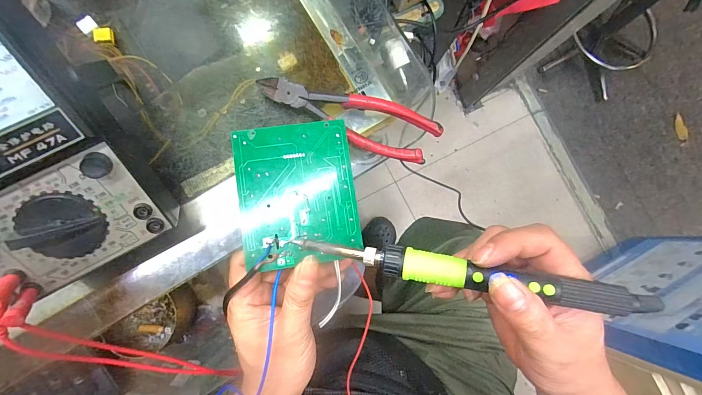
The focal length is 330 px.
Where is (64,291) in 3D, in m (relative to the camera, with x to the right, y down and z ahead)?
(-0.224, 0.074, 0.259)

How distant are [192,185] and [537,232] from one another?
10.31 inches

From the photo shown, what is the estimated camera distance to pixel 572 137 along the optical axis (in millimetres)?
1463

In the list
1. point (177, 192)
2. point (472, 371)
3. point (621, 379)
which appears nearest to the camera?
point (177, 192)

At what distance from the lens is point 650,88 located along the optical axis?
1.610 meters

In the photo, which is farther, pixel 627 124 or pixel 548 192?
pixel 627 124

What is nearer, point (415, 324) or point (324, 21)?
point (324, 21)

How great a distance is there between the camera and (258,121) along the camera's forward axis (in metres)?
0.285

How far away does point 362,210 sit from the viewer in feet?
3.603

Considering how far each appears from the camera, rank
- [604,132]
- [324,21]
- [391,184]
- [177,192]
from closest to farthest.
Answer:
[177,192]
[324,21]
[391,184]
[604,132]

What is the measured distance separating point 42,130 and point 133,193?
56 mm

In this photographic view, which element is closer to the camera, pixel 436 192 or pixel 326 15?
pixel 326 15

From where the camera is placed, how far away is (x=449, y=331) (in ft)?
1.632

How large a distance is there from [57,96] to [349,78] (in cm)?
20.6

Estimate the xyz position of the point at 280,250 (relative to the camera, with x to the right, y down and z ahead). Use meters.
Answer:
(-0.055, 0.041, 0.256)

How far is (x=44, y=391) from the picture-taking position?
1.110 feet

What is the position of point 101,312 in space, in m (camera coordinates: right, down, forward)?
(-0.194, 0.089, 0.258)

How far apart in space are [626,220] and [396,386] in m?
1.538

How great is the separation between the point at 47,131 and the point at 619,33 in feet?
6.163

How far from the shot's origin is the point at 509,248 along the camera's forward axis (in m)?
0.206

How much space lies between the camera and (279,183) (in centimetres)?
26.4

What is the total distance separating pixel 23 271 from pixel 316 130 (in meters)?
0.218

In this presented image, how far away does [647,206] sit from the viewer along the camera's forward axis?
1.473 m
